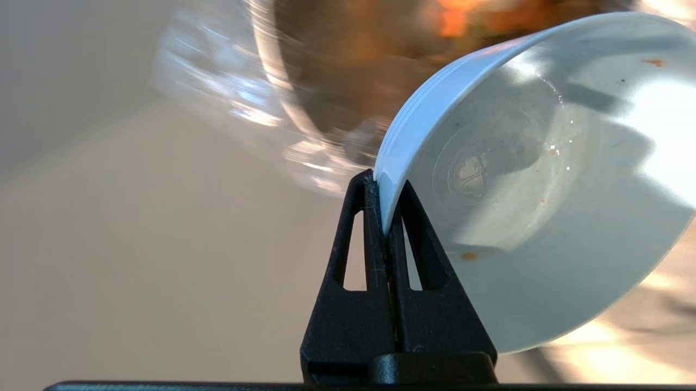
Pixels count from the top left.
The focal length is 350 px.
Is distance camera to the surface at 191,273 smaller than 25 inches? yes
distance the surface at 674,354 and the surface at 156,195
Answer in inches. approx 28.1 inches
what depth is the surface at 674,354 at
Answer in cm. 51.5 centimeters from the camera.
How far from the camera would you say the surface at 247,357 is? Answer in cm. That's 28.7 centimeters.
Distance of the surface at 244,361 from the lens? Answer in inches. 11.2 inches from the camera.
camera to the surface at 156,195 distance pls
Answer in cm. The camera is 29.5 centimeters from the surface at 156,195.
